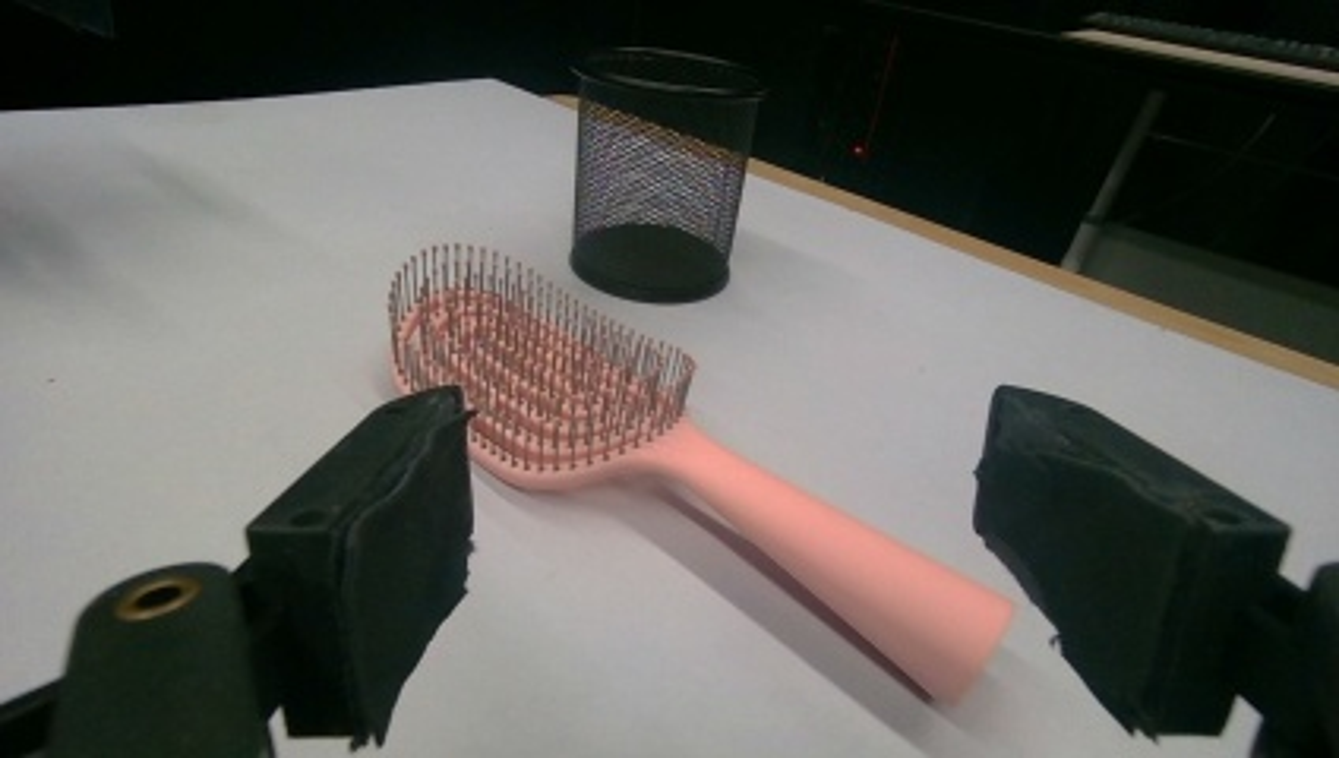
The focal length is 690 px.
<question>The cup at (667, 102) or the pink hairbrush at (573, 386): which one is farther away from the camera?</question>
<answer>cup</answer>
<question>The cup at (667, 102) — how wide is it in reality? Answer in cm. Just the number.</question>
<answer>7.5</answer>
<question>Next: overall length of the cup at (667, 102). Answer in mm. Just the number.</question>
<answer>122</answer>
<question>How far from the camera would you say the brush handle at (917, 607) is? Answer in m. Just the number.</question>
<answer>0.165</answer>
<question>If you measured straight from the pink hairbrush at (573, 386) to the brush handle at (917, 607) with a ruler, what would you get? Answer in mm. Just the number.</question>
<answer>127</answer>
